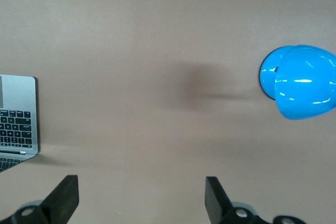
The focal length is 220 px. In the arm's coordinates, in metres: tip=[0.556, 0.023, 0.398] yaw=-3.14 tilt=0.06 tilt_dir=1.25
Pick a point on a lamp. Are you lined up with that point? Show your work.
Lamp: pixel (299, 81)
Spot straight below the gripper: (155, 99)
Gap right in the picture ≈ 0.211 m
Gap up in the picture ≈ 0.062 m
Picture right, in the arm's axes = (cos(yaw), sin(yaw)) = (cos(-3.14), sin(-3.14)) = (-1.000, -0.002)
Picture up, in the arm's axes = (-sin(yaw), cos(yaw)) = (0.002, -1.000)
Move = gap right × picture right + gap up × picture up = 0.211 × (-1.000, -0.002) + 0.062 × (0.002, -1.000) = (-0.211, -0.062) m
Target = tip + move = (0.556, 0.023) + (-0.211, -0.062) = (0.345, -0.039) m
Distance to move = √((-0.211)² + (-0.062)²) = 0.220 m
Lined up (within 0.02 m)? 0.220 ≥ 0.02, so no
